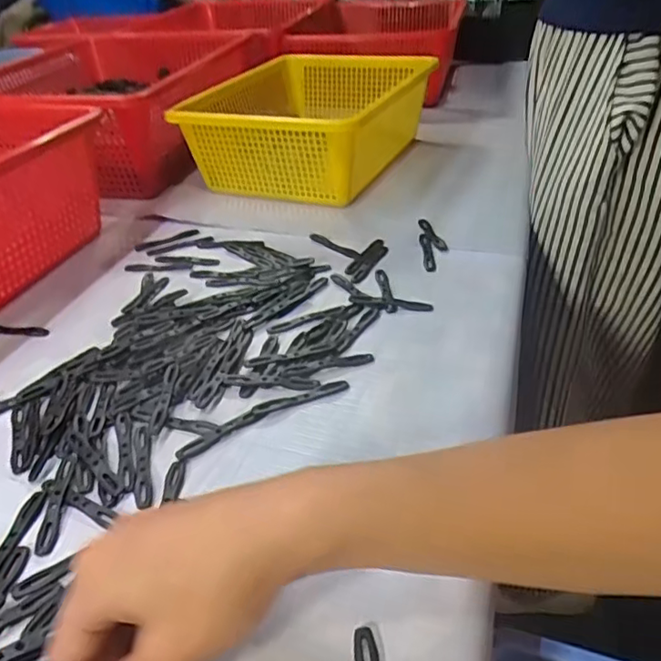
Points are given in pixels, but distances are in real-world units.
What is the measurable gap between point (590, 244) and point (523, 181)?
15.2cm

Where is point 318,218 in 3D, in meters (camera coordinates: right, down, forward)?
(-0.013, -0.119, 0.645)

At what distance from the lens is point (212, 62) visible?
940 millimetres

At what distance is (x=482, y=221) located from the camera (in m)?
0.730

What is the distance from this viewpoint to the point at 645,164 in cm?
54.5

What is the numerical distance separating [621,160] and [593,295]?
0.158 meters

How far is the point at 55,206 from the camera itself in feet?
2.131

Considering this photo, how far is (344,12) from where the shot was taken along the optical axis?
1160 mm

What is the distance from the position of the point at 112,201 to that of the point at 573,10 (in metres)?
0.557

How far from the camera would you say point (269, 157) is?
662 millimetres

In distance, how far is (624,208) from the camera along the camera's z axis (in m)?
0.575

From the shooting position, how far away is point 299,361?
44.4 centimetres

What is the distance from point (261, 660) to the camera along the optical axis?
0.272 m

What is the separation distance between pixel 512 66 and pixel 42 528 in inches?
42.39

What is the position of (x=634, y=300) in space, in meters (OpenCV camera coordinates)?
(0.323, -0.031, 0.640)

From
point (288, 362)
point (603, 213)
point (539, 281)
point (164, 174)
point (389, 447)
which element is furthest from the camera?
point (164, 174)

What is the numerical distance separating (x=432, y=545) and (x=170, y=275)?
1.344ft

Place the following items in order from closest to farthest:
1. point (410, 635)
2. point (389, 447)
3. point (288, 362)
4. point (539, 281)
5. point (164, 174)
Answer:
point (410, 635) < point (389, 447) < point (288, 362) < point (539, 281) < point (164, 174)

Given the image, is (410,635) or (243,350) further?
(243,350)

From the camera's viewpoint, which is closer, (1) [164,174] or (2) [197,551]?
(2) [197,551]

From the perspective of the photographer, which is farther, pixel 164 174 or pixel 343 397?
pixel 164 174

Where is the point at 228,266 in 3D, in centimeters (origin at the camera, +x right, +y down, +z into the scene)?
(-9.7, -6.1, 57.6)

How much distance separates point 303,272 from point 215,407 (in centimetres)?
18.2
